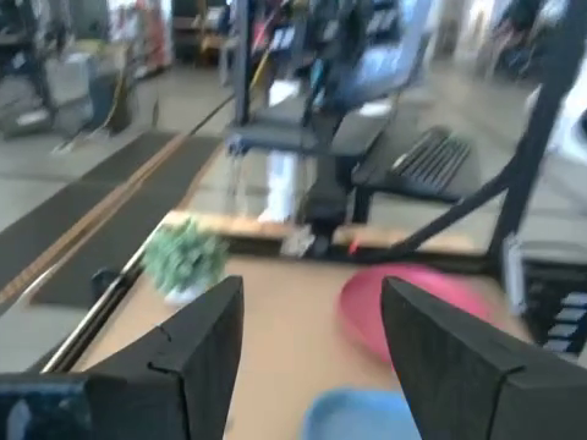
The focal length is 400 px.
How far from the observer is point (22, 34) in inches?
160.34

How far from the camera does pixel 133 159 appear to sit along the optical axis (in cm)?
359.8

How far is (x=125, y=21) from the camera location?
4705 mm

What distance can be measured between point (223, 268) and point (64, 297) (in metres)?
1.666

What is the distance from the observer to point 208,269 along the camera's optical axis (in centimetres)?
69.8

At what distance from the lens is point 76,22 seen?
439.9 cm

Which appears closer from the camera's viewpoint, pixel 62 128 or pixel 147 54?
pixel 62 128

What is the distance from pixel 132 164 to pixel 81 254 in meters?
1.375

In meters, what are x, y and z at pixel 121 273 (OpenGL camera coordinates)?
(-0.334, -0.103, -0.752)

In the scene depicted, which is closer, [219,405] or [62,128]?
[219,405]

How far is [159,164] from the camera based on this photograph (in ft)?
11.462

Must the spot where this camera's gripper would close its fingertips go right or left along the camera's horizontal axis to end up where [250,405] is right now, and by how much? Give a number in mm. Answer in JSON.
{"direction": "left", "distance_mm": 67}

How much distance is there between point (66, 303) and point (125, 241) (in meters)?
0.588

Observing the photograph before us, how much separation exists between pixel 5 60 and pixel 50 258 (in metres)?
2.960

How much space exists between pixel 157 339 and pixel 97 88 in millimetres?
5063

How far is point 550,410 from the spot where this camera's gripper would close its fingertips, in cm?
6.5

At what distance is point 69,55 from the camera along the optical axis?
4324 mm

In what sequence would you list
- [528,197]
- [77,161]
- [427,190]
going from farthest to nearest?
1. [77,161]
2. [427,190]
3. [528,197]

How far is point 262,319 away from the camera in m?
0.702

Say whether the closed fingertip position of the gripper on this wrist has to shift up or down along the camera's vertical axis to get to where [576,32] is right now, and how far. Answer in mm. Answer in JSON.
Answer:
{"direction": "up", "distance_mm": 313}

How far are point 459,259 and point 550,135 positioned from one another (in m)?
0.316

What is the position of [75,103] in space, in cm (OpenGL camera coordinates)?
(-260.8, 139.3, -460.5)

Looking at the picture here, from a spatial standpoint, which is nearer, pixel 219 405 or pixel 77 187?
pixel 219 405

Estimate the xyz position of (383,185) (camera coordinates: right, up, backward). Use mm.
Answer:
(246, 96, -1104)

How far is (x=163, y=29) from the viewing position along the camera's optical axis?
521.9 centimetres

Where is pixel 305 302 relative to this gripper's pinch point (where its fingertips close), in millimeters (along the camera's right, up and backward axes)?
(15, -135, -633)

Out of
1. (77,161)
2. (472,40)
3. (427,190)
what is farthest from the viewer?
(472,40)
